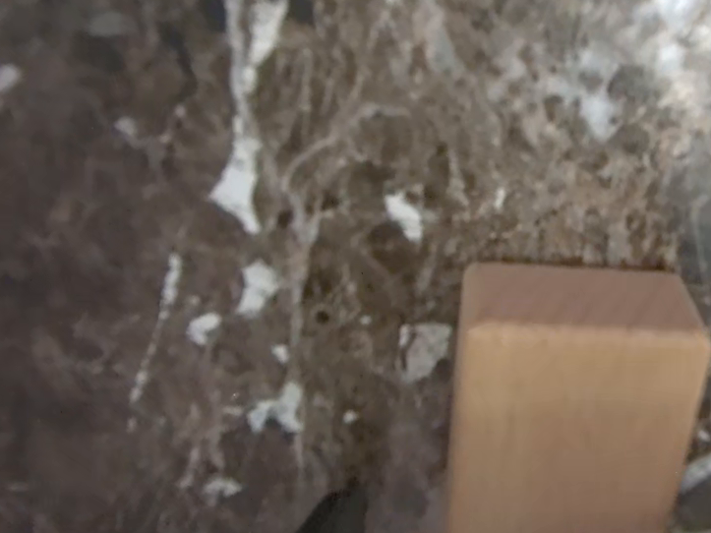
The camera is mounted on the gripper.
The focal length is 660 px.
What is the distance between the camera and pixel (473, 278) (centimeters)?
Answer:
8.2 cm.
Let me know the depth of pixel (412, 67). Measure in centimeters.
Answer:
7.4 cm.
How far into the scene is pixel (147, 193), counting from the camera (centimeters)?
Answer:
8.8 cm.
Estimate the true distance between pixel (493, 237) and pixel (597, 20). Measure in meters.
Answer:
0.029 m.
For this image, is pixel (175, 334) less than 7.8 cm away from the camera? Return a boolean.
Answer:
False
